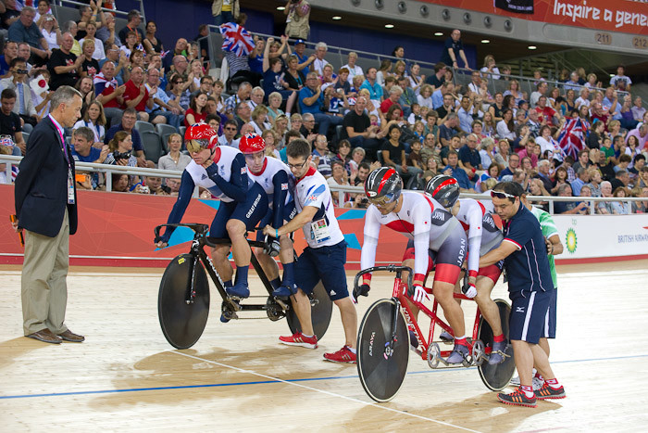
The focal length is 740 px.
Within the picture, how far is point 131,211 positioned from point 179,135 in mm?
1309

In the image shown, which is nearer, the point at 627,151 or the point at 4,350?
the point at 4,350

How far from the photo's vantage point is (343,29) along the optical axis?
20844mm

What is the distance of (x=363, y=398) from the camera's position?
181 inches

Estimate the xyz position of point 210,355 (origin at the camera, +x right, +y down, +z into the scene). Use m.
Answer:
(-0.86, 1.05, 5.58)

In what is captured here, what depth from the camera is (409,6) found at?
1953 cm

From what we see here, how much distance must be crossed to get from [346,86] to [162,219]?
6.06 meters

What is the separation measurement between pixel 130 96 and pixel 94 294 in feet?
13.5

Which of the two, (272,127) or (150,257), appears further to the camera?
(272,127)

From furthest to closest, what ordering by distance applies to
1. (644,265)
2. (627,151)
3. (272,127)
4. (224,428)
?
(627,151), (644,265), (272,127), (224,428)

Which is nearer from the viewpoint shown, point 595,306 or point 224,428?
point 224,428

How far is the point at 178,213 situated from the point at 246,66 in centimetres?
801

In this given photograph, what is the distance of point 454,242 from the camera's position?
4875mm

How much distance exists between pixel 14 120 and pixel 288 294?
5.05m

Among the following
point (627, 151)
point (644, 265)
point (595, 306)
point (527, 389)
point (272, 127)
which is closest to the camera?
point (527, 389)

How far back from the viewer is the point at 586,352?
6.44 m

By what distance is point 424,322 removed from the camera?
7.53 m

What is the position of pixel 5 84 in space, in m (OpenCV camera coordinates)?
(-4.04, -1.67, 9.33)

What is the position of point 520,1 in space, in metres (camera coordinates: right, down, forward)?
(5.72, -6.24, 21.41)

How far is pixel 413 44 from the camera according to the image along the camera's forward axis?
22.1 m

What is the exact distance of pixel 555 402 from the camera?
189 inches

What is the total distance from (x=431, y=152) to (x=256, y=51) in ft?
12.1

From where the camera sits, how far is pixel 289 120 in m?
12.3
